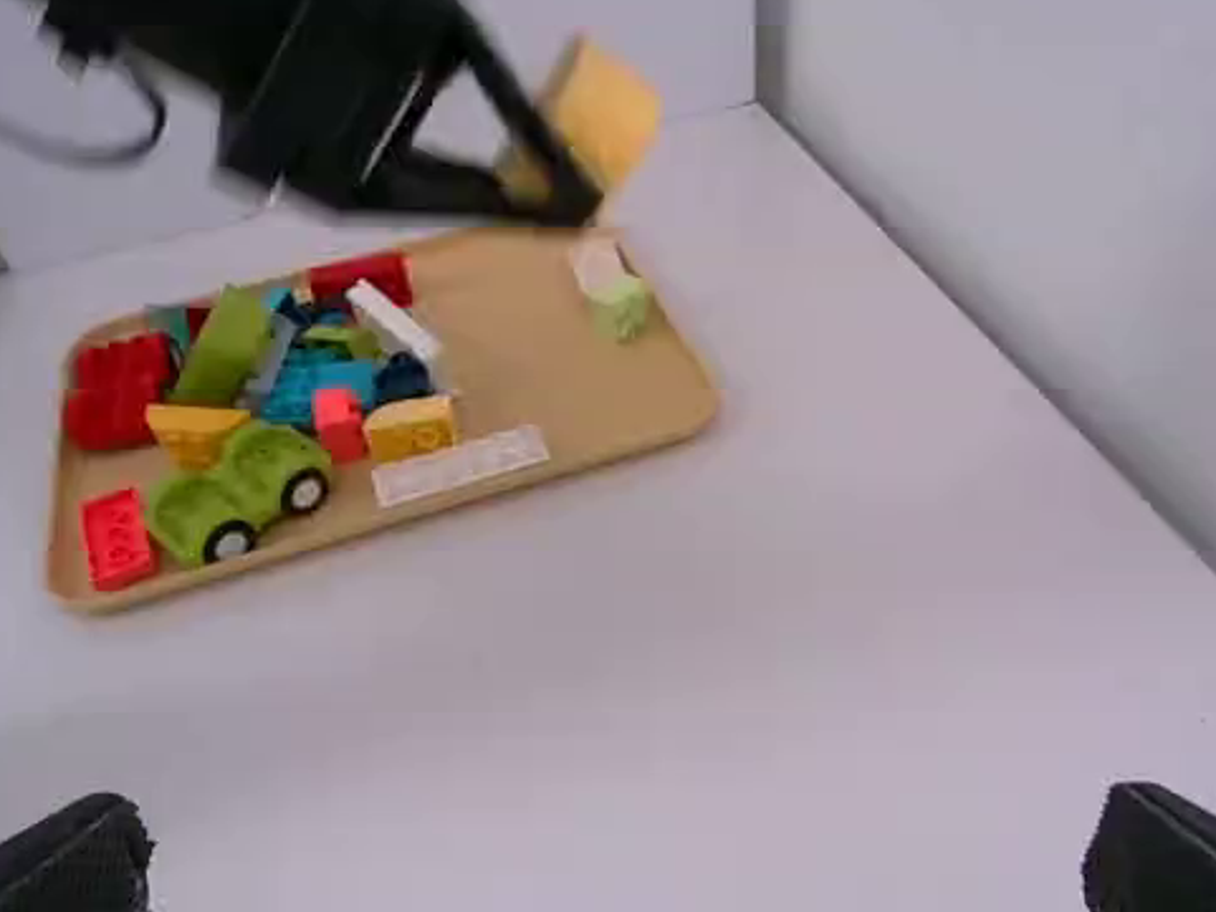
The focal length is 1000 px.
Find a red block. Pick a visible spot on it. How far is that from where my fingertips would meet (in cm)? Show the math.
Where the fingertips would meet: at (624, 844), depth: about 9.5 cm
Red block: at (115, 539), depth: about 52.7 cm
Forward = object depth - fingertip depth = 52.7 - 9.5 = 43.2 cm
Right of the fingertips: about -26.9 cm
Down from the fingertips: about -0.4 cm
Straight-line distance = sqrt(forward^2 + right^2 + down^2) = sqrt(43.2^2 + (-26.9)^2 + (-0.4)^2) = 50.9 cm
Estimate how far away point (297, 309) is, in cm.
64.2
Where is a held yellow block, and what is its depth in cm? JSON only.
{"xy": [608, 109], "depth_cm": 29.3}
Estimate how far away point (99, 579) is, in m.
0.504
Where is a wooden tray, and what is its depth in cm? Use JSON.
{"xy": [565, 408], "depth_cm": 58.9}
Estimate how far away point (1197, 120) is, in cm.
44.9
